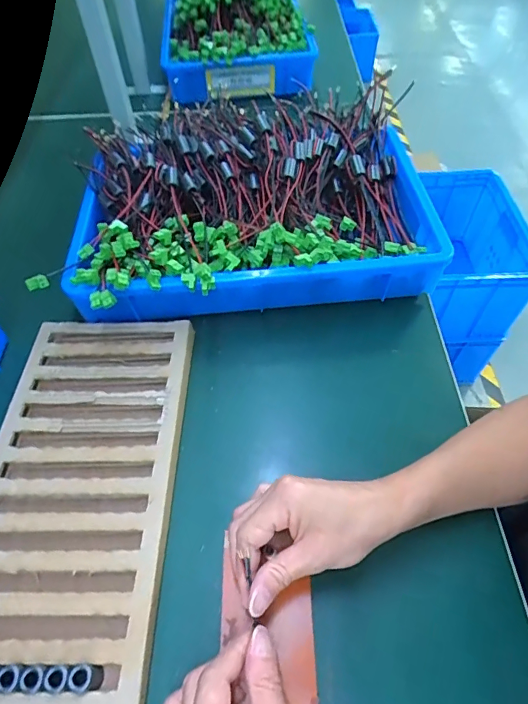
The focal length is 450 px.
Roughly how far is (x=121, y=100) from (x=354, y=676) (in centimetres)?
79.2

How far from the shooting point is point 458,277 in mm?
917

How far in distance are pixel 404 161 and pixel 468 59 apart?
150.8 centimetres

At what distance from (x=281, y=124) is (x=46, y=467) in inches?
19.49

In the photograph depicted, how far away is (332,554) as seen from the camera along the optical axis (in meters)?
0.326

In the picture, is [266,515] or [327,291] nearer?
[266,515]

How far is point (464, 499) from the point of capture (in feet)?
1.176

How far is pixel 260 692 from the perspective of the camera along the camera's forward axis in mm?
282

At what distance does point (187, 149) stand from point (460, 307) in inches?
28.11

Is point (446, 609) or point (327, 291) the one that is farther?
point (327, 291)

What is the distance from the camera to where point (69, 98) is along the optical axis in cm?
75.5

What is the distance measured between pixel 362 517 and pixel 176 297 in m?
0.296

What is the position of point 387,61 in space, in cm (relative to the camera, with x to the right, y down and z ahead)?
(57.4, -135.2, 207.7)

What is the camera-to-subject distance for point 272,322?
20.70 inches

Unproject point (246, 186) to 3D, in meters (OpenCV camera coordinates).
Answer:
(-0.021, -0.202, 0.545)

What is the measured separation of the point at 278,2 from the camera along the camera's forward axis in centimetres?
77.0

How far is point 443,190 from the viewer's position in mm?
1127

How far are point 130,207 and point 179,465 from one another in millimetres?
312

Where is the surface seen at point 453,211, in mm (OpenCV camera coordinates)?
(503, -374, 1183)

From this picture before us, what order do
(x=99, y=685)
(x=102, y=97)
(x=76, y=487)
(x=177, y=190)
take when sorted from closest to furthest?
(x=99, y=685) → (x=76, y=487) → (x=177, y=190) → (x=102, y=97)

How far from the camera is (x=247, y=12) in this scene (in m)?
0.775

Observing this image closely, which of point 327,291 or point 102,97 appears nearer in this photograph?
point 327,291

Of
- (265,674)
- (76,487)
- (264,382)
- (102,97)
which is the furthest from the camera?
(102,97)
